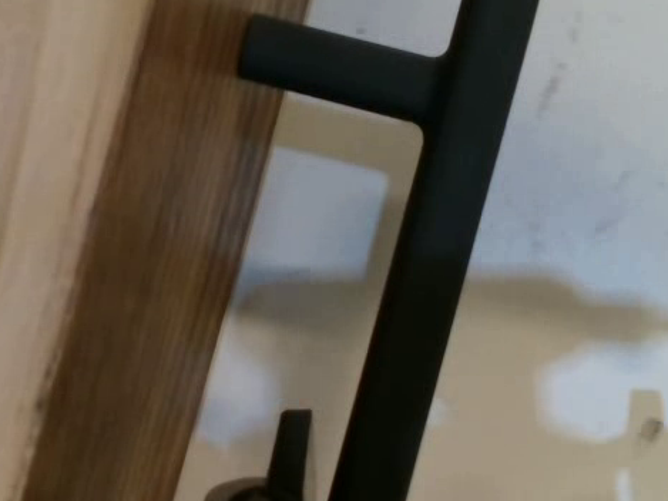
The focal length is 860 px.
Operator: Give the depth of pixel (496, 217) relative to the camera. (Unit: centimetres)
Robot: The depth is 23.7 cm.
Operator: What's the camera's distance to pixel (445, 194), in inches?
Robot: The camera is 6.4 in from pixel (445, 194).
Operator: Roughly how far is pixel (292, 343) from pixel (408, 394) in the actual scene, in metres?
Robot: Around 0.079 m, point to point.
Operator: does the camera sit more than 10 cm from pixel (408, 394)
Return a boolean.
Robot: true
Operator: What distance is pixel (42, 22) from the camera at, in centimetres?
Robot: Close to 12.2 cm.
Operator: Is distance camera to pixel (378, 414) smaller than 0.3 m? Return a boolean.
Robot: true
